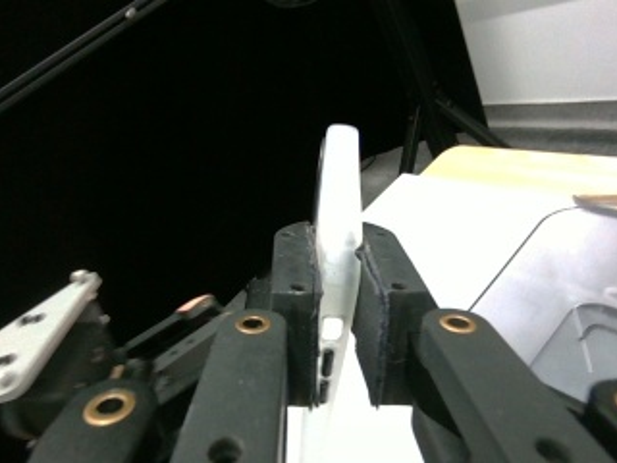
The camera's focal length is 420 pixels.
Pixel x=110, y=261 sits 1.147m from the camera.
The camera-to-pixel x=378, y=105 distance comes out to 1.544m.
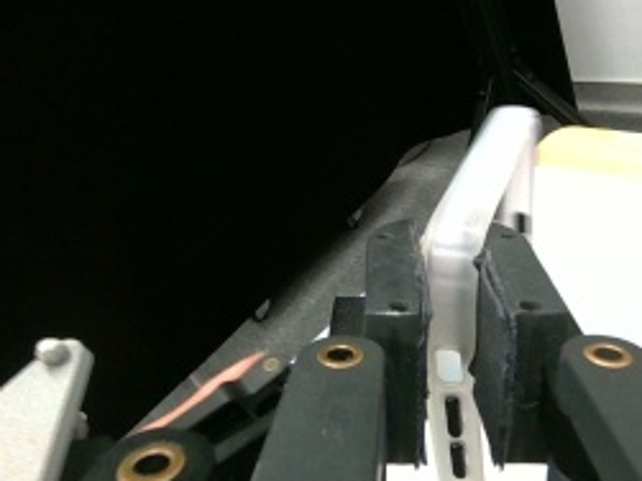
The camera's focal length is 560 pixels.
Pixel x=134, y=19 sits 1.050m from the camera.
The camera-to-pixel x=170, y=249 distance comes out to 1.242m.
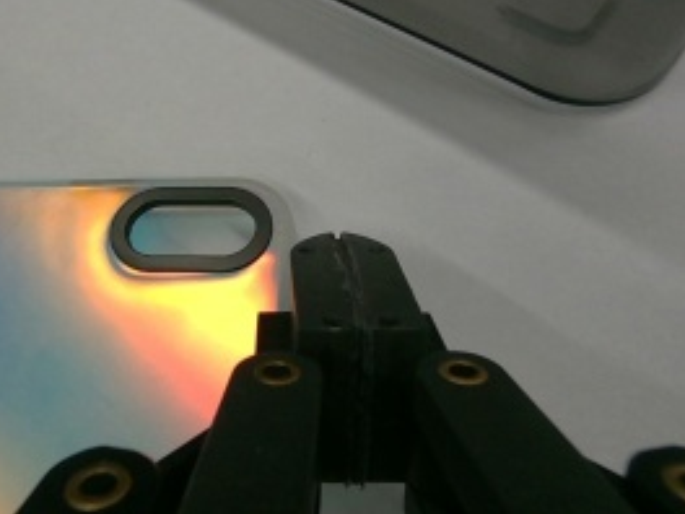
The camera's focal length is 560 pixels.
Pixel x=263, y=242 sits 0.120m from the camera.
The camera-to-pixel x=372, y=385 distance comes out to 0.076m.
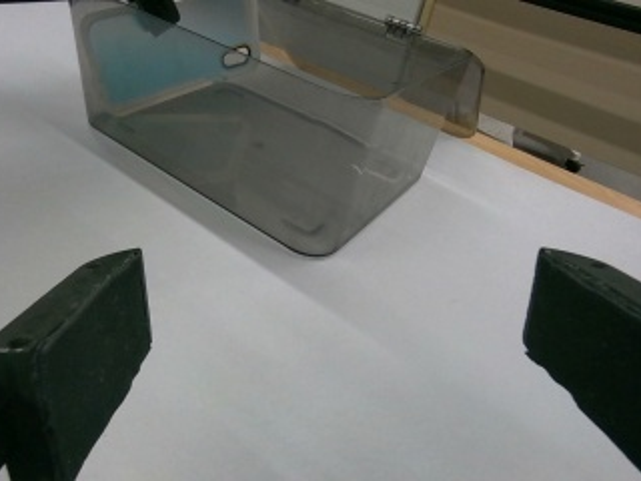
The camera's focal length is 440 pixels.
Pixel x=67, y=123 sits 0.313m from the camera.
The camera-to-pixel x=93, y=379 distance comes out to 0.071m.
